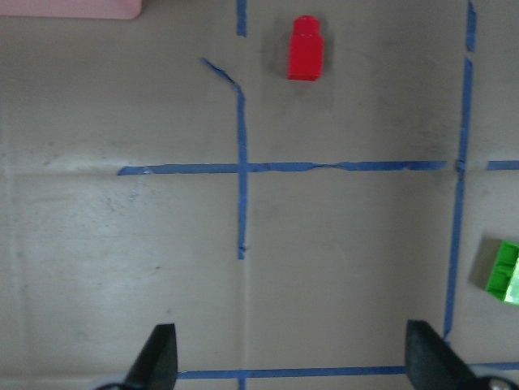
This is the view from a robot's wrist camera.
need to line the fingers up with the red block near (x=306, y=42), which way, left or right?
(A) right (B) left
(A)
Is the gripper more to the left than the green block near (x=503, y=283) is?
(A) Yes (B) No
(A)
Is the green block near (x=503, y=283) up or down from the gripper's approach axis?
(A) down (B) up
(A)
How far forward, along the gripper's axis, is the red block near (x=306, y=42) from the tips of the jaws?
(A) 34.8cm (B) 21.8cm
(B)
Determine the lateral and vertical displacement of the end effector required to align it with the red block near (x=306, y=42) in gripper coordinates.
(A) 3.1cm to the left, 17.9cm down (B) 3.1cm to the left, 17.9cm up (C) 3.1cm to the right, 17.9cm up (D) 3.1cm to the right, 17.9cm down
(C)
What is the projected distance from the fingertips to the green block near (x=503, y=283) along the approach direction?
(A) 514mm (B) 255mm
(B)
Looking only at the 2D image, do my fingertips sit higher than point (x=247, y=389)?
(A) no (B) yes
(B)
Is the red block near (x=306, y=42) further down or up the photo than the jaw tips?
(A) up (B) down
(A)
